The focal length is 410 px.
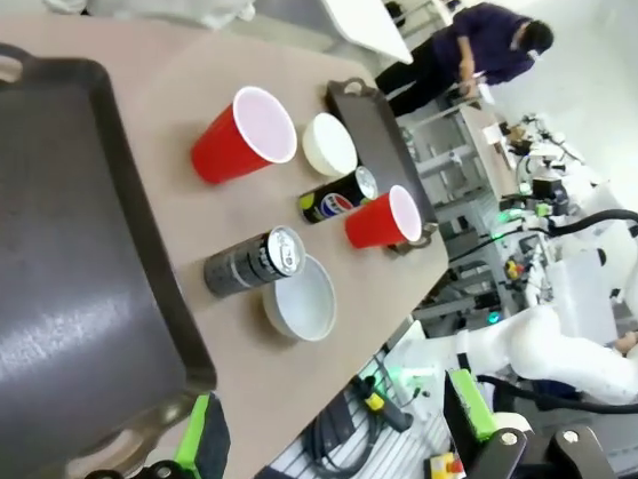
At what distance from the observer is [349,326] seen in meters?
0.687

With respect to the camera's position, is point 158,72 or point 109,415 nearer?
point 109,415

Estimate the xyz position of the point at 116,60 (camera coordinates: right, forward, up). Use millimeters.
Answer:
(-248, 435, 221)

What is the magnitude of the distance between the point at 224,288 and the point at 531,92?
372.2 cm

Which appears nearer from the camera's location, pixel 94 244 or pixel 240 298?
pixel 94 244

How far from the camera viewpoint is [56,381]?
29.2 centimetres

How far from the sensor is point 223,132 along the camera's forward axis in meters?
0.436

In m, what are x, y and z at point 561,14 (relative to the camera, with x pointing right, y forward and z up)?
(2.194, 2.879, 1.999)

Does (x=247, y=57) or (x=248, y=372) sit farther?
(x=247, y=57)

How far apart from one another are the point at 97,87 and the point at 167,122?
12.4 centimetres

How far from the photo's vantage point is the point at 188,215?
0.488 meters

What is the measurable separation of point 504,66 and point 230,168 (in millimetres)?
1965

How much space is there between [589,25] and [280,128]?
3838 mm

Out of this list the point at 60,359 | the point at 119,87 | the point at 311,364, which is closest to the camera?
the point at 60,359

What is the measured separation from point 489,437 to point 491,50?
2.225 metres

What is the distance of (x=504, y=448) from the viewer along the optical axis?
0.270ft

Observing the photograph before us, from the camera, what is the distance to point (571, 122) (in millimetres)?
3188

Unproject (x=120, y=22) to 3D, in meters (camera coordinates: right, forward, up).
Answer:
(-0.258, 0.449, 0.285)

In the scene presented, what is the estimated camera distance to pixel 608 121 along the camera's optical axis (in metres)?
3.007

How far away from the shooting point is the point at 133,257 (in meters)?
0.397

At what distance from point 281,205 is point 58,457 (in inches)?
18.81

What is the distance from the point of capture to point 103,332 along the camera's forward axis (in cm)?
34.7

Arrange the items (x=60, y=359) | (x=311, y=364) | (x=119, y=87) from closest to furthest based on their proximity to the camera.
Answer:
(x=60, y=359) → (x=119, y=87) → (x=311, y=364)
